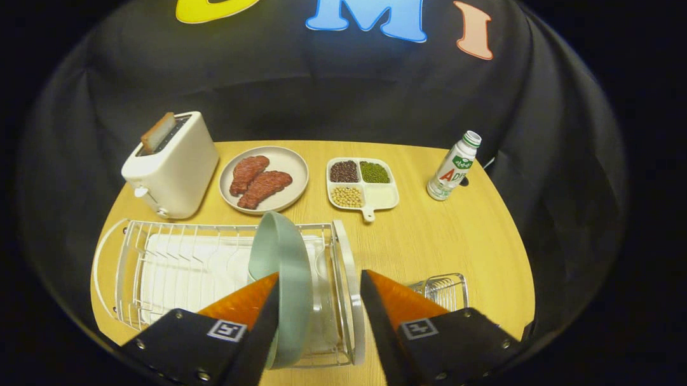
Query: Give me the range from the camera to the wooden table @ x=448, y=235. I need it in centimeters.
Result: around 39.9 centimeters
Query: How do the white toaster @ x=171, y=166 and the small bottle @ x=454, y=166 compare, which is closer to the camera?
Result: the white toaster
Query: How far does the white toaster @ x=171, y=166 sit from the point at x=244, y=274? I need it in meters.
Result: around 0.246 meters
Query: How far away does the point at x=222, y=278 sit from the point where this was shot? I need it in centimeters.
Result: around 26.7 centimeters
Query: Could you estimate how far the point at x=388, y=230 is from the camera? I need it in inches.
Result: around 15.4 inches
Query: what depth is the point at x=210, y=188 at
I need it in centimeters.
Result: around 40.1 centimeters
